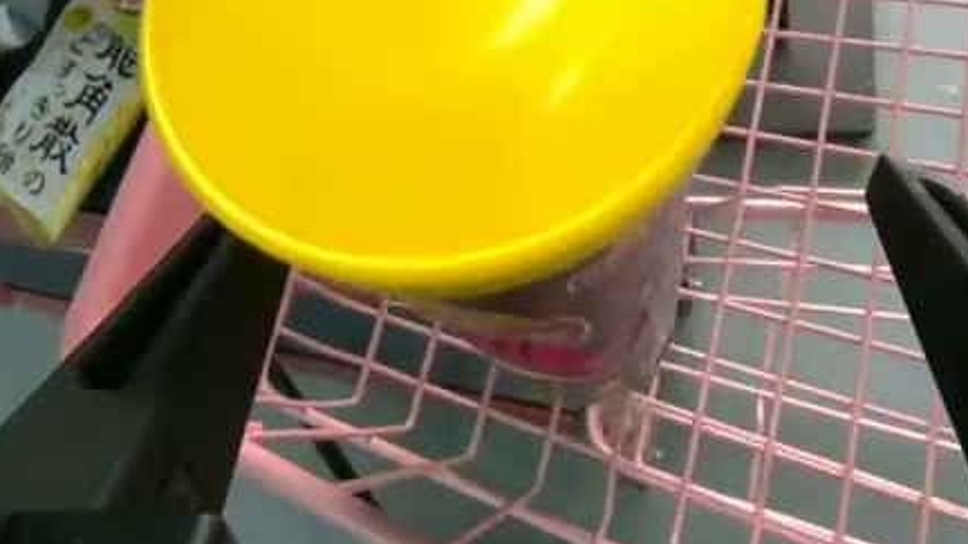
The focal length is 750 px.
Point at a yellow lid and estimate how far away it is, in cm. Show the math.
Position in the image: (453, 19)
Edge pixels: (142, 47), (754, 47)
Span in the image = 754 - 142 = 612 px
Real span ~ 6.9 cm
Distance = focal length * real span / span in the image = 750 * 6.9 / 612 = 8.5 cm
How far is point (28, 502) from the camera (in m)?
0.06
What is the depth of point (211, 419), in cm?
8.8
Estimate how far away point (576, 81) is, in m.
0.08
